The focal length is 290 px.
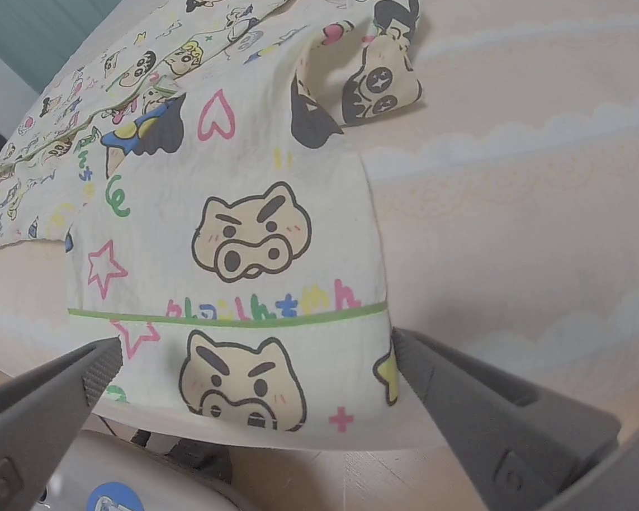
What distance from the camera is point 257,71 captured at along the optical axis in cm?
10.7

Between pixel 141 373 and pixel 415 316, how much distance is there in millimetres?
108

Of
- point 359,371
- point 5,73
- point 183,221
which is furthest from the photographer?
point 5,73

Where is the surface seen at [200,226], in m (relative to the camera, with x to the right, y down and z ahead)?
(-0.048, -0.011, 0.113)

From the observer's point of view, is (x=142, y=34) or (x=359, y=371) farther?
(x=142, y=34)

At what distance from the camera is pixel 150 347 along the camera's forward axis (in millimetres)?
105

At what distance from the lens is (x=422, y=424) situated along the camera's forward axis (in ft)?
0.31

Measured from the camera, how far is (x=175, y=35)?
0.22m

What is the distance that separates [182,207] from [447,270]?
10.7 cm

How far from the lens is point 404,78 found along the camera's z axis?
11.6cm

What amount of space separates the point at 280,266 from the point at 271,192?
3.0 cm

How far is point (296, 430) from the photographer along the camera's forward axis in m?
0.10

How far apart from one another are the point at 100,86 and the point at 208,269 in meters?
0.35

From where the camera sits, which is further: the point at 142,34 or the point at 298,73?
the point at 142,34

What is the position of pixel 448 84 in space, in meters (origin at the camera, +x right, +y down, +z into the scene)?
(0.067, -0.078, 0.124)

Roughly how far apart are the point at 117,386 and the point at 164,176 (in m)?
0.10

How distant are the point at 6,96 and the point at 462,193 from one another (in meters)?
2.54

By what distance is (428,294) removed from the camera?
0.10 metres

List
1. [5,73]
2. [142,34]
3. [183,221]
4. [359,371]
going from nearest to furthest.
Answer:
1. [359,371]
2. [183,221]
3. [142,34]
4. [5,73]

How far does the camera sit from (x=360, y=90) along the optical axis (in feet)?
0.39

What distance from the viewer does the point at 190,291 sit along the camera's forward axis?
10.7 centimetres

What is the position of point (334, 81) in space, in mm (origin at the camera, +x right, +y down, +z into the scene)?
(10, -77, 118)

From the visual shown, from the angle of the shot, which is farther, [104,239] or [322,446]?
[104,239]
